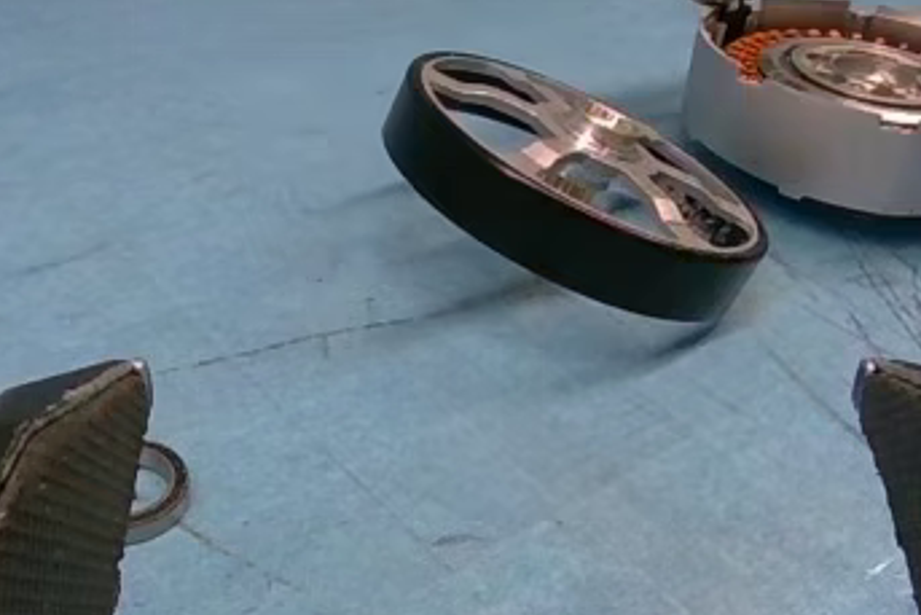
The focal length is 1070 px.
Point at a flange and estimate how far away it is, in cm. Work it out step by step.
Pixel: (549, 173)
Opposite edges: (396, 100), (746, 276)
Size in the image = √((746 - 396)² + (276 - 100)²) = 392 px
Physical size ≈ 7.7 cm
Distance from the camera = focal length × physical size / size in the image = 1070 × 7.7 / 392 = 21.0 cm
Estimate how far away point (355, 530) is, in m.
0.162
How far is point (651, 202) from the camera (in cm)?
20.8
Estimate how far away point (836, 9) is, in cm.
30.8
